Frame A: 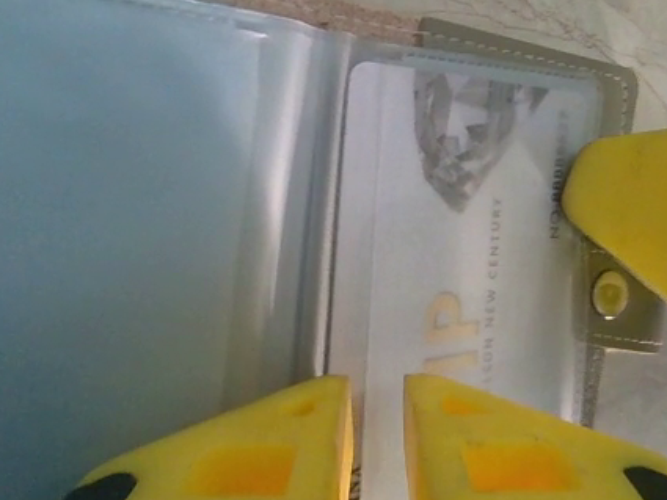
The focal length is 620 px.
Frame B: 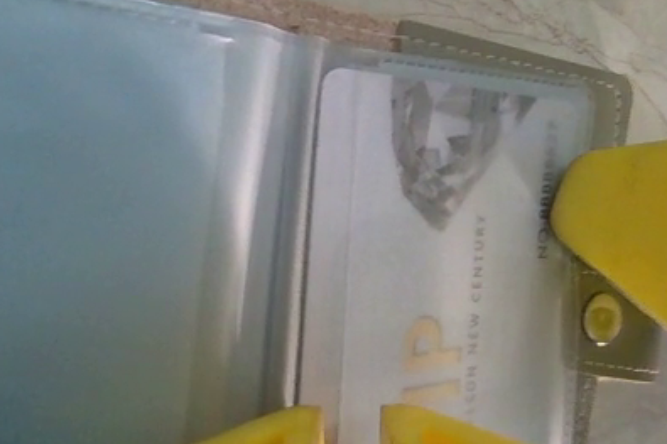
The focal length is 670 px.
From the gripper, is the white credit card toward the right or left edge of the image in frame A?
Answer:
right
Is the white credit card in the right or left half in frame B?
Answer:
right
